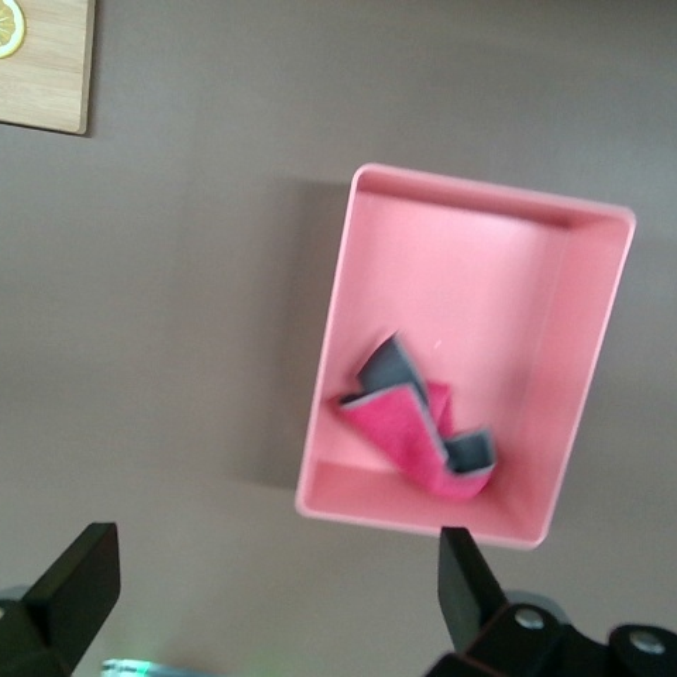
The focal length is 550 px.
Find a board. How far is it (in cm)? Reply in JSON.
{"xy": [21, 85], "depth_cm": 51.4}
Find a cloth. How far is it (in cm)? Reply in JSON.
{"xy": [409, 430], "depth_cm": 55.5}
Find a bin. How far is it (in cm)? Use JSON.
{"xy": [543, 508], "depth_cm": 52.7}
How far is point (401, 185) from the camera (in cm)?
49.7
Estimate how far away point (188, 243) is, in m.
0.556
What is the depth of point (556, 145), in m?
0.533
